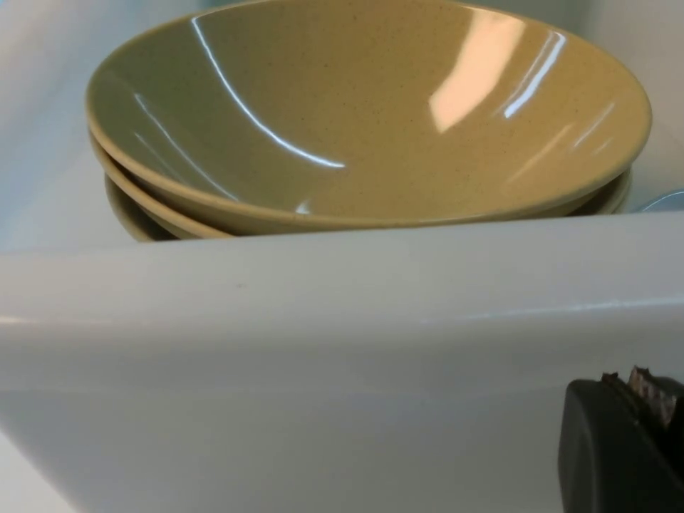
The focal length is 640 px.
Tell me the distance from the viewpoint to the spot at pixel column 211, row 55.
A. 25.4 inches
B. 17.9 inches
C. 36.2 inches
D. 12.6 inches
D.
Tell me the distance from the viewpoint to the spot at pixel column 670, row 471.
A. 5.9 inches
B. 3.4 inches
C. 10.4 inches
B.
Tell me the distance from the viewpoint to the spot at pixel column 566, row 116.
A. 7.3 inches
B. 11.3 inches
B.
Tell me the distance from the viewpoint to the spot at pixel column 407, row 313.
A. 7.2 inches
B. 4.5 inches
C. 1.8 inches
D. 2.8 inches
B.
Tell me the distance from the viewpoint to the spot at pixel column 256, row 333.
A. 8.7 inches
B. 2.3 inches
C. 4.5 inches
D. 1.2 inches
C.
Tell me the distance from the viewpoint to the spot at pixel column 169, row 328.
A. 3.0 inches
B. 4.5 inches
B.
